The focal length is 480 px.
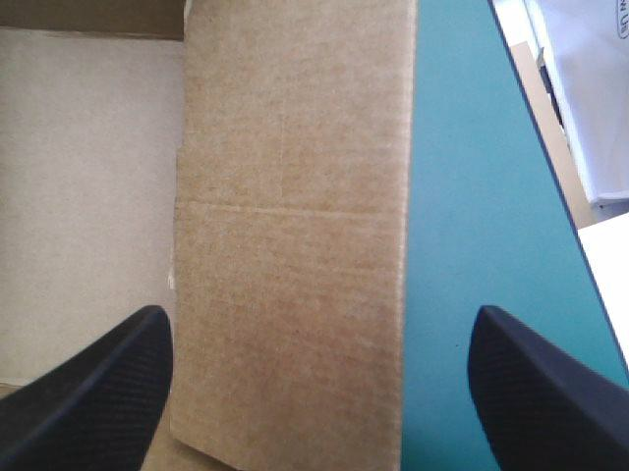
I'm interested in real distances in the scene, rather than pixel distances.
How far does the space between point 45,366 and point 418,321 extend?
0.194 meters

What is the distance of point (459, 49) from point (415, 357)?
0.167 metres

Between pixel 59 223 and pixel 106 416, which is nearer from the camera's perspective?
pixel 106 416

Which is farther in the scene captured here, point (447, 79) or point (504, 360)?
point (447, 79)

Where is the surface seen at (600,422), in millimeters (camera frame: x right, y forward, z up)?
(42, 72, -31)

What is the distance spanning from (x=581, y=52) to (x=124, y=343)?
0.459 meters

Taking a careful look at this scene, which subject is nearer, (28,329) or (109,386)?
(109,386)

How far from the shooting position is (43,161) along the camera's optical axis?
25.9 centimetres

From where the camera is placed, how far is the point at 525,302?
0.257 metres

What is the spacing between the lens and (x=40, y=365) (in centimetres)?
25.2

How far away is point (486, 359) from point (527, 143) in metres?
0.184

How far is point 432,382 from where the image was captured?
0.829 ft

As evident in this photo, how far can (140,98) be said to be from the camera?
26.1 cm

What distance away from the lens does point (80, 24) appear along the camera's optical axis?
26.0cm

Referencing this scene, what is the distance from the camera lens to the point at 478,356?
116 mm

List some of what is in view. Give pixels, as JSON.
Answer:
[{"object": "brown side wall", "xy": [296, 246]}]

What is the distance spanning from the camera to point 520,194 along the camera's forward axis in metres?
0.261

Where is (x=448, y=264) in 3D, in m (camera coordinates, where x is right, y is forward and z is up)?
(0.072, 0.257, -0.027)
